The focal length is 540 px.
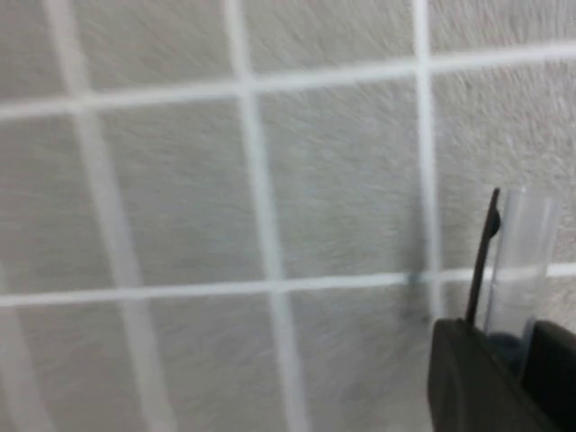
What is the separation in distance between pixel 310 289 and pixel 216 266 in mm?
22

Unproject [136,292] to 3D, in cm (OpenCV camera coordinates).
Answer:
(-3.6, 1.7, 13.2)

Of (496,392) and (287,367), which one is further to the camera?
(287,367)

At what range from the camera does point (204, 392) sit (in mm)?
134

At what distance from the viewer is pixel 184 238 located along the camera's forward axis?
127 millimetres

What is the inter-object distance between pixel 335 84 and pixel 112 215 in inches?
2.36

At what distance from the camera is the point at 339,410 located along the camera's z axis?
12.8 cm

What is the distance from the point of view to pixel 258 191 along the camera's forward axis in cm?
12.2

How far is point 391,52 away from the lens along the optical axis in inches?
4.37

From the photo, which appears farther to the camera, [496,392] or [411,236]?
[411,236]

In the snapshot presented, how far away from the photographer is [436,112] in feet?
0.37

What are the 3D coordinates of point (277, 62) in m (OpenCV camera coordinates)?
(-0.001, -0.034, 0.115)

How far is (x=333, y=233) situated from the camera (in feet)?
0.39

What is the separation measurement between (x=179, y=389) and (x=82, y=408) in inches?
1.12

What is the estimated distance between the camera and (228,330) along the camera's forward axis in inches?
5.09

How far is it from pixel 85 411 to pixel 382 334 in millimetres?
80

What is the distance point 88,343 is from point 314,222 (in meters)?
0.07

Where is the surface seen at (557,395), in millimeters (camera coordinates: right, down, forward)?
(49, 31, 98)

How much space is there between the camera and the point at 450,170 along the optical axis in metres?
0.11

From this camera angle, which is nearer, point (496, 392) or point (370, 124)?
point (496, 392)
